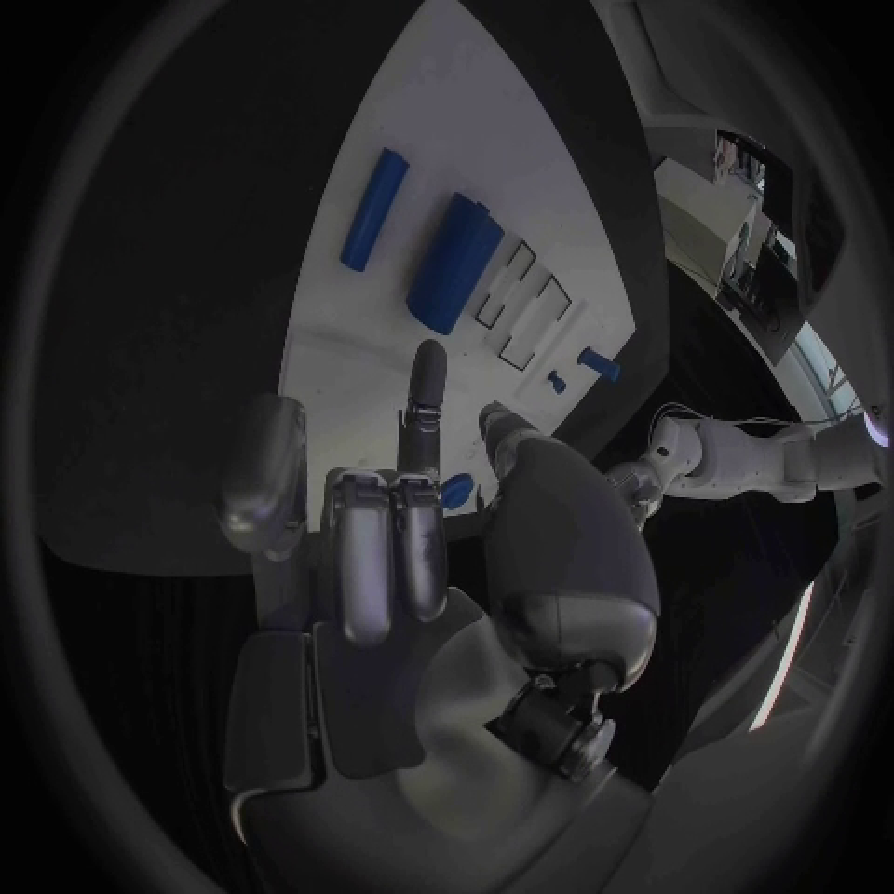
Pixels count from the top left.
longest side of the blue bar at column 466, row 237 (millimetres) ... 59
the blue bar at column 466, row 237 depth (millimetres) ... 109
